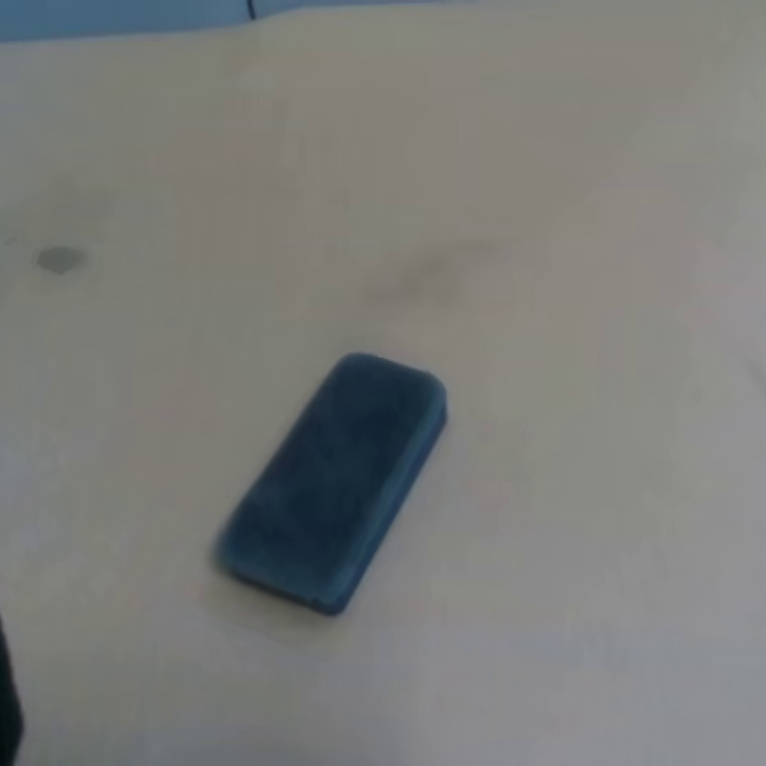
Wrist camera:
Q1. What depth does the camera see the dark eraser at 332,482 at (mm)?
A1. 403 millimetres

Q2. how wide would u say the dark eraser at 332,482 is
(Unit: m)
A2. 0.059 metres

